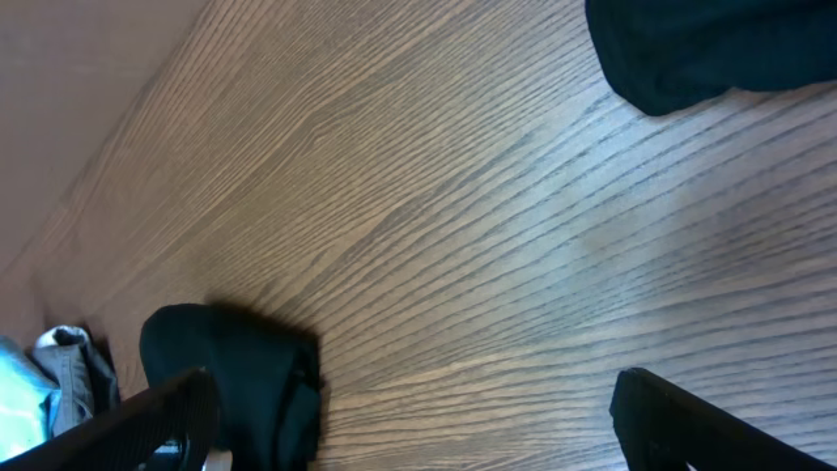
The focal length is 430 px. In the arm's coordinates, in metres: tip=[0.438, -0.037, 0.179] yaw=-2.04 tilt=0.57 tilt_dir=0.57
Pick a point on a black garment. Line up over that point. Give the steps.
Black garment: pixel (682, 47)
Spot straight below the gripper: (565, 250)
Offset right in the image ≈ 0.050 m
Offset up in the image ≈ 0.104 m
Image right, in the arm's axes = (cos(yaw), sin(yaw)) = (cos(-2.04), sin(-2.04)) = (-0.452, -0.892)
Image up, in the arm's axes = (-sin(yaw), cos(yaw)) = (0.892, -0.452)
Move = offset right × image right + offset up × image up = 0.050 × (-0.452, -0.892) + 0.104 × (0.892, -0.452) = (0.070, -0.092) m
Target = tip + move = (0.438, -0.037) + (0.070, -0.092) = (0.508, -0.129) m
Distance to move = √(0.070² + (-0.092)²) = 0.116 m
Lined up before the move (within 0.02 m)? 0.116 ≥ 0.02, so no
